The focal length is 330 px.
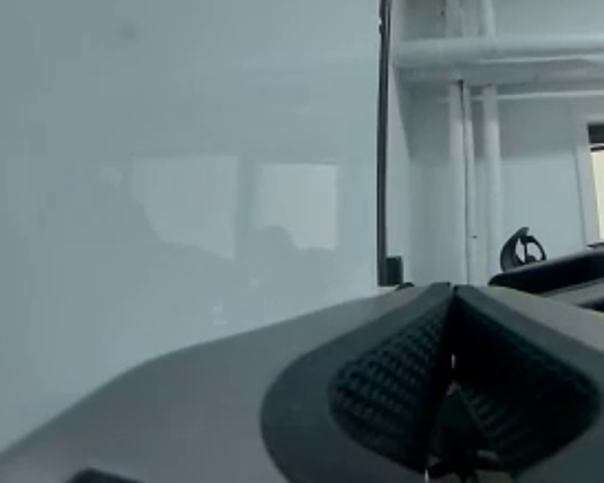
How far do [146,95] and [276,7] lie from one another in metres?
0.10

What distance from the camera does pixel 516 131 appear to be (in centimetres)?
162.6

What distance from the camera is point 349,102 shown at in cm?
25.4

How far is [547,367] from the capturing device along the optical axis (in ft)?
0.22

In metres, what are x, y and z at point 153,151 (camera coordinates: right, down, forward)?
(-0.054, -0.029, 0.124)

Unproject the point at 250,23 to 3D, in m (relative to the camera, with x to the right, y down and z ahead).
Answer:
(-0.033, -0.101, 0.148)

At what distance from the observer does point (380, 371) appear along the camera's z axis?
8.7 cm

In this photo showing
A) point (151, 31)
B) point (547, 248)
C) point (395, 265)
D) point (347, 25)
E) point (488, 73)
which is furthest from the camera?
point (547, 248)

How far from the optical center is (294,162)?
198 mm

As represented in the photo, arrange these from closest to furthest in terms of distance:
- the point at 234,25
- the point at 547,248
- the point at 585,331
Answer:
1. the point at 585,331
2. the point at 234,25
3. the point at 547,248

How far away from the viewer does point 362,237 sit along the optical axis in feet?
0.96

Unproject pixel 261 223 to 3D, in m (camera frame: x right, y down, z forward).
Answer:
(-0.020, -0.009, 0.181)

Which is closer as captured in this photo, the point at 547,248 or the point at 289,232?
the point at 289,232

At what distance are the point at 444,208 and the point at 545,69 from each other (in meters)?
1.02

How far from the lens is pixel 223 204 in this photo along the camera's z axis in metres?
0.16

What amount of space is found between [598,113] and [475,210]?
42.56 inches

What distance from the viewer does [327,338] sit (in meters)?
0.09

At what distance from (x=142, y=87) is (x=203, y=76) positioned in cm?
3.0

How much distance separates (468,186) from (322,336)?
5.872 feet

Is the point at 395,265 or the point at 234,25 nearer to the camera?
the point at 234,25

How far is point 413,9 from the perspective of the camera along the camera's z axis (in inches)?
68.40

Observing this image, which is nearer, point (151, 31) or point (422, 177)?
point (151, 31)

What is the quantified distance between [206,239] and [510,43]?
1.68 meters
